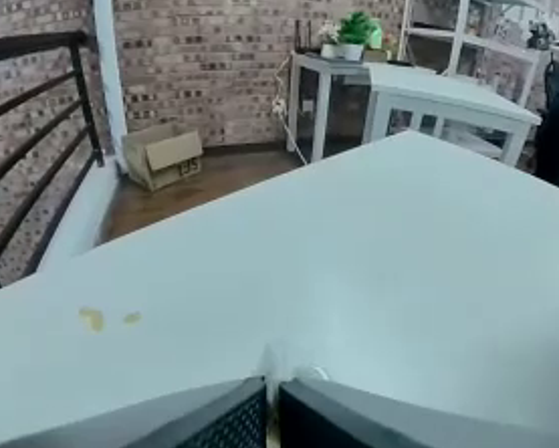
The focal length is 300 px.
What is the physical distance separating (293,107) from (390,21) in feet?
3.429

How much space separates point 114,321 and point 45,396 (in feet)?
0.180

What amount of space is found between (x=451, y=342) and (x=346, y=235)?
10.9 centimetres

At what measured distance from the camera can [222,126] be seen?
2192 millimetres

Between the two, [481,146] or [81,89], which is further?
[481,146]

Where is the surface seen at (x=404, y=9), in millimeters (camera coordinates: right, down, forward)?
(982, -1684, 2030)

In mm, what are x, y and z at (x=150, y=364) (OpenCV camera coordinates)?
(-65, 71, 139)

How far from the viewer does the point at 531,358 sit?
143 millimetres

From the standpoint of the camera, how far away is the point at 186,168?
6.368 feet

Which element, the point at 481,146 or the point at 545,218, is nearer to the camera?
the point at 545,218

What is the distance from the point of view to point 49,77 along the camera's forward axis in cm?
162.4

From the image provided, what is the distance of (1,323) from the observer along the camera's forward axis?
0.471 feet

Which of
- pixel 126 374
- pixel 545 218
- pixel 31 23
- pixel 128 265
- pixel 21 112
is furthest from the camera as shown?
pixel 21 112

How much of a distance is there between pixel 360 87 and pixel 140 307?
2.501 m

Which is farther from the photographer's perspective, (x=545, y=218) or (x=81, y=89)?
(x=81, y=89)

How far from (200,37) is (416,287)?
7.053 feet

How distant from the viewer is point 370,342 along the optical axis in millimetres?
157

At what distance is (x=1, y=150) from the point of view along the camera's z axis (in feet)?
5.701

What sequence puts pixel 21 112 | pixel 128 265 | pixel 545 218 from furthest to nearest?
pixel 21 112, pixel 545 218, pixel 128 265

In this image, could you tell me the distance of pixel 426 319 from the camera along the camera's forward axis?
0.555 ft

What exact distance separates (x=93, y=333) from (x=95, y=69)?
7.138 ft

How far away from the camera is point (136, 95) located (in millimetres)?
1882

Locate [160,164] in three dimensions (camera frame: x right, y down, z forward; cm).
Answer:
(-70.6, -35.8, 173.1)
